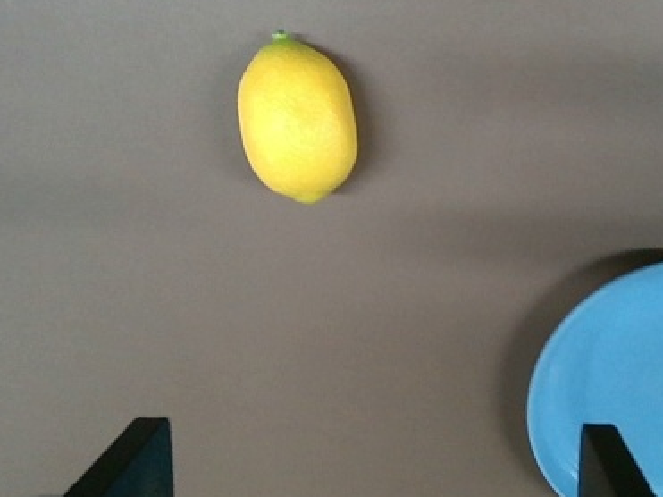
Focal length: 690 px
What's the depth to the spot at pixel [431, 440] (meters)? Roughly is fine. ~0.47 m
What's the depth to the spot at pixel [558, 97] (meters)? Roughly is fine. ~0.39 m
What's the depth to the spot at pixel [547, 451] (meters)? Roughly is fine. ~0.45 m
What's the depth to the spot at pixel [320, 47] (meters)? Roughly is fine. ~0.40 m
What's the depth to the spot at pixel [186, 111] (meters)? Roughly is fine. ~0.42 m
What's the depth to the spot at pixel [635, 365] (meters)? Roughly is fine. ~0.43 m
